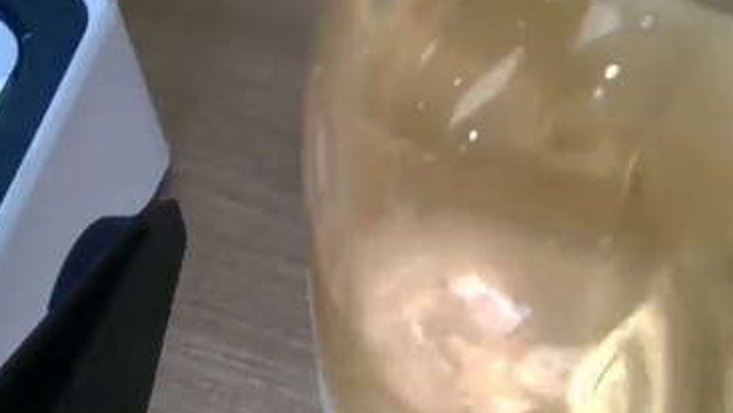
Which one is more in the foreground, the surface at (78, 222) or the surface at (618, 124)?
the surface at (78, 222)
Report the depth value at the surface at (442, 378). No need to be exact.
163mm
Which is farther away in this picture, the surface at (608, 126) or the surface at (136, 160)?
the surface at (608, 126)
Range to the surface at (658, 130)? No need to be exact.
207mm
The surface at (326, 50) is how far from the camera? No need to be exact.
224mm
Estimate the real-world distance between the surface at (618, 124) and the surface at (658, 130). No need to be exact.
13mm
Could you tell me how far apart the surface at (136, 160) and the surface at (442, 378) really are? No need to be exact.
97mm
